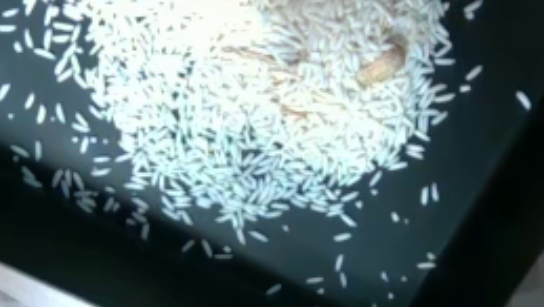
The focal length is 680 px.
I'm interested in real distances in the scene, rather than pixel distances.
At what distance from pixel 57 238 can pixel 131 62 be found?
0.065m

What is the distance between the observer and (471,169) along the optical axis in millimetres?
239

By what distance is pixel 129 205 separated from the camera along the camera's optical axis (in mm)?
243

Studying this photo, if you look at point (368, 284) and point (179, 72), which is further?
point (368, 284)

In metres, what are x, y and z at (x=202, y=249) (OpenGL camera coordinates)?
(-0.025, -0.035, -0.247)

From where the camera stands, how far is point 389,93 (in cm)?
23.1

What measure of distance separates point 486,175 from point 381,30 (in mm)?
64

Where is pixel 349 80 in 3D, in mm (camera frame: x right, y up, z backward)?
(26, 24, -230)

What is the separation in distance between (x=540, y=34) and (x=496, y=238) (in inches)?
2.75

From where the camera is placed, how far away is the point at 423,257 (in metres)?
0.248

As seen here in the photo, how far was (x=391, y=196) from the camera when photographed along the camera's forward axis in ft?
0.793

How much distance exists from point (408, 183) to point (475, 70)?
4.5 cm

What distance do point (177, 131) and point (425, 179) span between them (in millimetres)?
88

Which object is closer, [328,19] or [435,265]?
[328,19]

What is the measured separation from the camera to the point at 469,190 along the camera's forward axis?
241mm

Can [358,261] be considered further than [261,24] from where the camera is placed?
Yes

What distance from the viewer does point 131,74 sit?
23.0cm

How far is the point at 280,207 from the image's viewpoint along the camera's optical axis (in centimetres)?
24.3

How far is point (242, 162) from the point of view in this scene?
23.8cm

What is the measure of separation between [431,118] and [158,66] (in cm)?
9.4

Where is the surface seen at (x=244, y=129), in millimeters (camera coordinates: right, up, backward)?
(-9, 8, -235)
